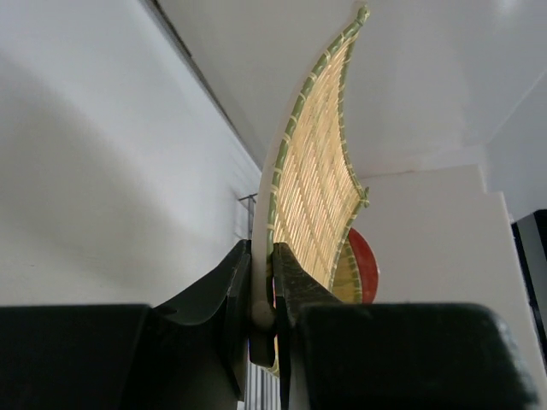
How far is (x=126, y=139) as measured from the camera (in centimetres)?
29.6

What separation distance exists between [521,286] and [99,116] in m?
0.854

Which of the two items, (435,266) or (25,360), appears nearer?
(25,360)

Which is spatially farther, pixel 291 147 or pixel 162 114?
pixel 162 114

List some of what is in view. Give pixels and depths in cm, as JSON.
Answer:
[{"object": "red plate", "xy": [366, 265], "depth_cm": 60.7}]

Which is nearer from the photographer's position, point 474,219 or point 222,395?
point 222,395

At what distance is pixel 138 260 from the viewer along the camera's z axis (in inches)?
11.76

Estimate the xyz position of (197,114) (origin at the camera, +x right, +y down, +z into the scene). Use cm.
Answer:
(-10.5, -12.9, 44.8)

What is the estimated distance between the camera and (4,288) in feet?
0.602

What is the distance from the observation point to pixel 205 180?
0.453m

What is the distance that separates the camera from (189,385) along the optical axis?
1.95 inches

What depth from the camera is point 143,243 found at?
0.308 metres

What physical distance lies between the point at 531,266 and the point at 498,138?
120.66 inches

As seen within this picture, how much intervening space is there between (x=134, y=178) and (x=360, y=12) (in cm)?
22.7

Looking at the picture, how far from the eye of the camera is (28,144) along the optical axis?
0.205 m

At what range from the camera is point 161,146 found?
13.86 inches

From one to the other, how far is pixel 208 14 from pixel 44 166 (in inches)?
11.81

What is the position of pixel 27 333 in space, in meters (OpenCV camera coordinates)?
(-0.024, 0.012, 0.032)
